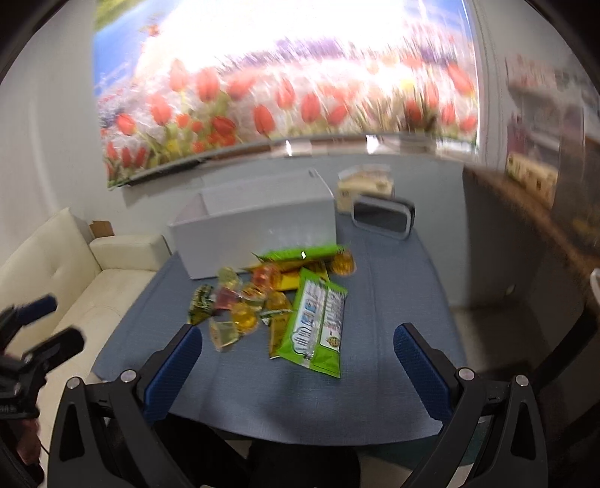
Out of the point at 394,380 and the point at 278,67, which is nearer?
the point at 394,380

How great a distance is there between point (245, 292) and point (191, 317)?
9.9 centimetres

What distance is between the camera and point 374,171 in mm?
493

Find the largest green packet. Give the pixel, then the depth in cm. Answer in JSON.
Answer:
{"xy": [319, 322], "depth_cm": 27.8}

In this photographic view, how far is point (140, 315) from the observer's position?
35.2 cm

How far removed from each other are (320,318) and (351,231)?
0.890 feet

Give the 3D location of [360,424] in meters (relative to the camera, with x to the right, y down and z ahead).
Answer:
(0.068, 0.174, 0.191)

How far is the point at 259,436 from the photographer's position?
0.192 meters

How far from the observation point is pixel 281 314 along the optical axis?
0.986ft

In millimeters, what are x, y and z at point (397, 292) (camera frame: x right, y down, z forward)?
(159, 53, 335)

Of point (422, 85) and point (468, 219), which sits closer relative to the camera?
point (422, 85)

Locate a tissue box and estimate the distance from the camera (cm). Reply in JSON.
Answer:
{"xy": [365, 184], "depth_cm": 51.2}

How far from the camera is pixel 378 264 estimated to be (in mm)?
397

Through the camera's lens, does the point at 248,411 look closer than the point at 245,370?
Yes

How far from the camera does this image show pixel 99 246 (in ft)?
3.119

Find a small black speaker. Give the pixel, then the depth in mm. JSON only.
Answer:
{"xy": [382, 220], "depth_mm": 460}

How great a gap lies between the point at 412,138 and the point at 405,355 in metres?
0.744

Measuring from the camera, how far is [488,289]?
2.718ft

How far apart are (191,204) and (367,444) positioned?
523 mm

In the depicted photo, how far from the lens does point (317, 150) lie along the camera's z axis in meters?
0.674
